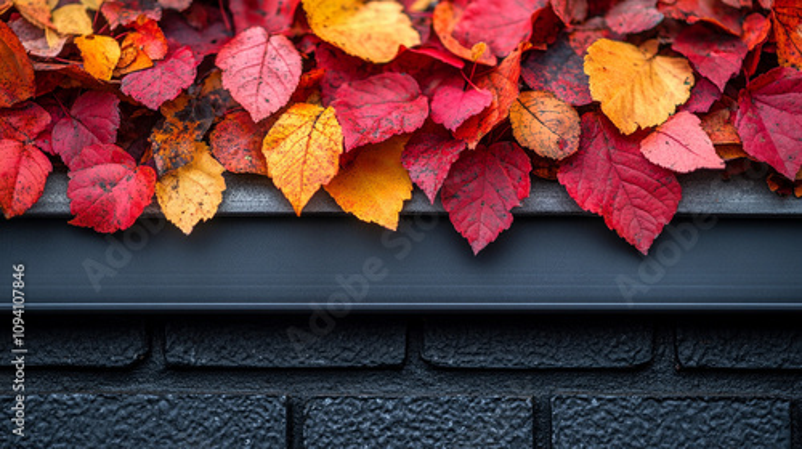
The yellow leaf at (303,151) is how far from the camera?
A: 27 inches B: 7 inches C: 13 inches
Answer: A
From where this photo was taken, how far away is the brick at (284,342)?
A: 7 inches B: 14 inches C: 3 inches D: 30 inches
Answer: D
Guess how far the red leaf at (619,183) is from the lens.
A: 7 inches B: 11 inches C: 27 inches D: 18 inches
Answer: C
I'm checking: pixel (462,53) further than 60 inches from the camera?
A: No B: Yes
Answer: A
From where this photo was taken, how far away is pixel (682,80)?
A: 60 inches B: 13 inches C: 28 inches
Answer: C
